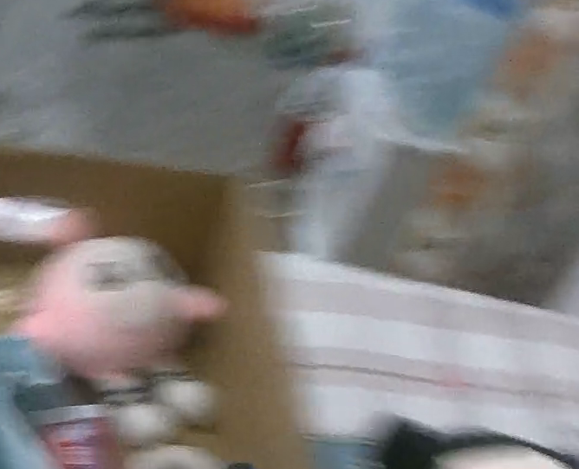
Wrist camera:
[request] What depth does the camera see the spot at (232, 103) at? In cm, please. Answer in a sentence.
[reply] From where the picture was taken, the spot at (232, 103) is about 174.9 centimeters away.
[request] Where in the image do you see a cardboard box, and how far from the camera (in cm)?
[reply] (255, 309), 33.0 centimeters
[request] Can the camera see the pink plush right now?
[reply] Yes.
